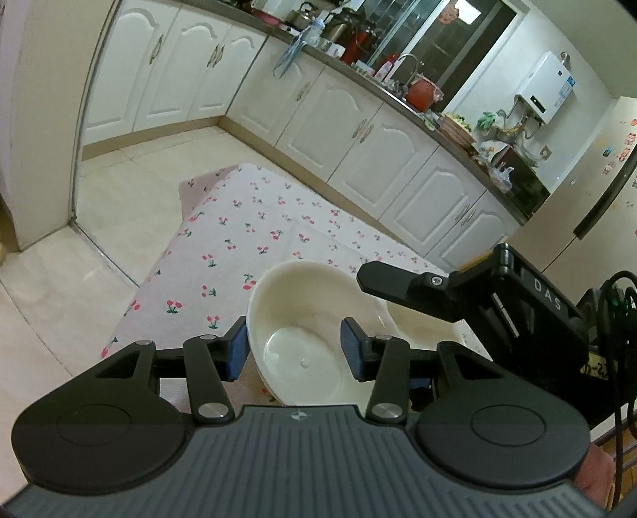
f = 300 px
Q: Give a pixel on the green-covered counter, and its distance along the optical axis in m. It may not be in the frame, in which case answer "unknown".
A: unknown
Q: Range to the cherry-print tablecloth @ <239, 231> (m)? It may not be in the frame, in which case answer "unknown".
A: approx. 0.24 m
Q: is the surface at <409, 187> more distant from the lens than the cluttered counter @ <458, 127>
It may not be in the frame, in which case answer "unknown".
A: yes
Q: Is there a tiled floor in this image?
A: yes
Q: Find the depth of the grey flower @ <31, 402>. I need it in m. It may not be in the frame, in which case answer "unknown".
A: unknown
